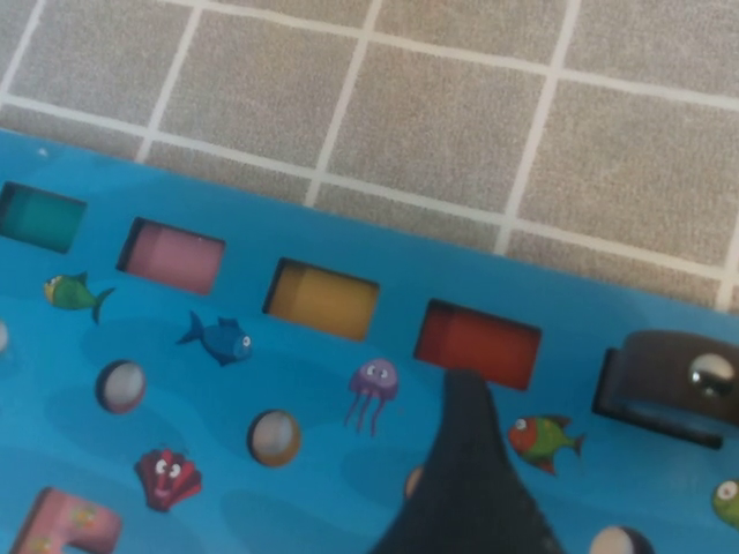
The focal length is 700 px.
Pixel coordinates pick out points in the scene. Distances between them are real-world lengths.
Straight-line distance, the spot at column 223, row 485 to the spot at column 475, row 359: 6.3 centimetres.
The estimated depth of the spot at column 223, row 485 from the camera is 15.8 centimetres.
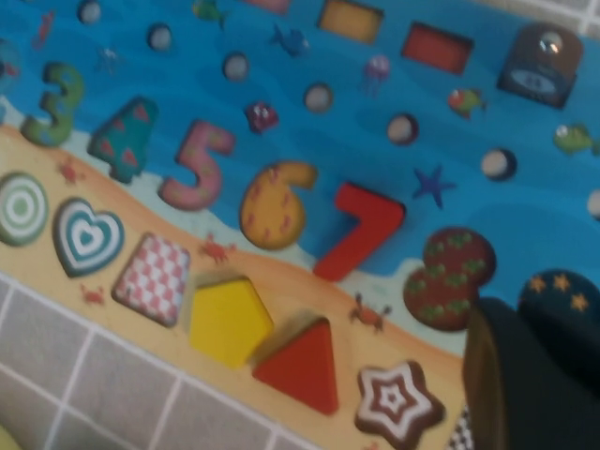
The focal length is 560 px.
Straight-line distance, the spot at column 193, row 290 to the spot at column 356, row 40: 12.8 centimetres.
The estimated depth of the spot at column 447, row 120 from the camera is 22.3 centimetres.
